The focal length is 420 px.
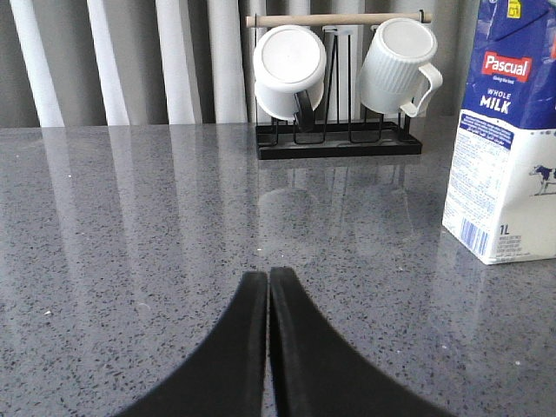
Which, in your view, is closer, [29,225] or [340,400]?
[340,400]

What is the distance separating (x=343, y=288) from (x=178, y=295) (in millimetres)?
118

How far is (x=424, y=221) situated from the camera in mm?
399

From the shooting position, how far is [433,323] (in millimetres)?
273

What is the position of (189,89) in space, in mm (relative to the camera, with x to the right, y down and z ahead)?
(-149, -168, 717)

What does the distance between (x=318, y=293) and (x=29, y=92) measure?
2.249 feet

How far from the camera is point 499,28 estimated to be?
301 millimetres

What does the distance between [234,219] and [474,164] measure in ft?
0.71

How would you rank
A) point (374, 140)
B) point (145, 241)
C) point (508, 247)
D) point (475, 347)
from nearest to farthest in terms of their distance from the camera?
point (475, 347) → point (508, 247) → point (145, 241) → point (374, 140)

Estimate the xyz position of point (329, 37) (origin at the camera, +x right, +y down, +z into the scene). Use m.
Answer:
(0.080, -0.237, 0.668)

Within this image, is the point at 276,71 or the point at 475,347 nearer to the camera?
the point at 475,347

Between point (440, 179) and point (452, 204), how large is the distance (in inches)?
5.05

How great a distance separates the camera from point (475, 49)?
32.5 cm

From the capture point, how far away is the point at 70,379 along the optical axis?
0.24 m

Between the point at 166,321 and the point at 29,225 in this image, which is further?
the point at 29,225

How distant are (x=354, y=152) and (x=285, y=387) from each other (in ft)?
1.69

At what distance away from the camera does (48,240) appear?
0.38 meters

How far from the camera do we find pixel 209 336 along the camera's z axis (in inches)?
3.11

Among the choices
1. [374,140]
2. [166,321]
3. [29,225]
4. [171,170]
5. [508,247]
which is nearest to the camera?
[166,321]

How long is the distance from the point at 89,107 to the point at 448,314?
2.274 ft

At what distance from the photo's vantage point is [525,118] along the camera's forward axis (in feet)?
0.93

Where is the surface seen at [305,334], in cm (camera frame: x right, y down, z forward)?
(0.5, 2.7, 7.9)

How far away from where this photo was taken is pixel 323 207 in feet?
1.41
